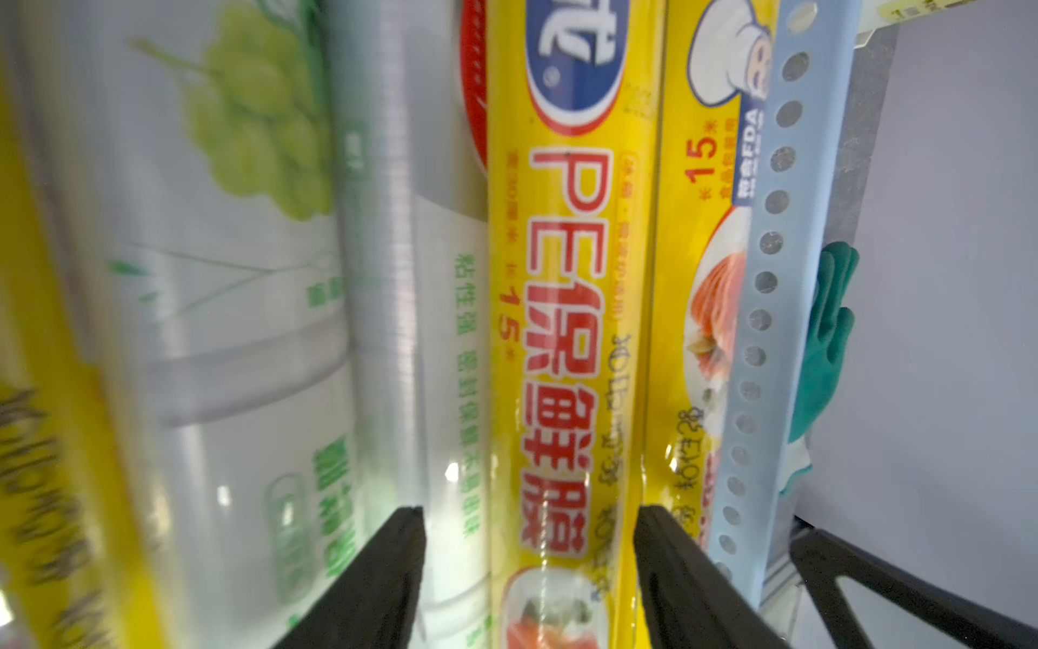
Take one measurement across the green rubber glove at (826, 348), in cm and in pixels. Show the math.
Actual span ≈ 16.6 cm
Edge pixels: (814, 421), (845, 242)
Span in pixels = √((845 − 814)² + (421 − 242)²) = 182 px
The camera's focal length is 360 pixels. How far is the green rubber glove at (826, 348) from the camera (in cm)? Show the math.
Distance = focal length × actual span / span in pixels = 360 × 16.6 / 182 = 32.8 cm
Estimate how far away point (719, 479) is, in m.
0.160
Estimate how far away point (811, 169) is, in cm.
11.7
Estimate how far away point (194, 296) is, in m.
0.072
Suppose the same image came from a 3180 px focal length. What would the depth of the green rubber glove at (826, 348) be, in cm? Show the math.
Distance = focal length × actual span / span in pixels = 3180 × 16.6 / 182 = 290.0 cm
